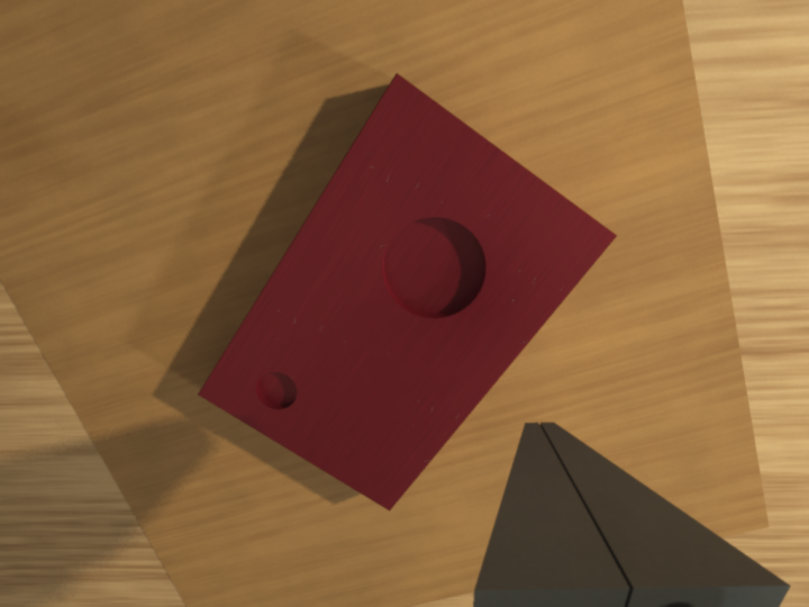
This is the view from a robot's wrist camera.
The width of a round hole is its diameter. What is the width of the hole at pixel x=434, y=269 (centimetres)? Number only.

4

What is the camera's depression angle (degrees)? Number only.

73

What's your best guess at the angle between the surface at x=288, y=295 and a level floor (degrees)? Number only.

0

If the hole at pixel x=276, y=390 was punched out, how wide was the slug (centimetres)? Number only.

2

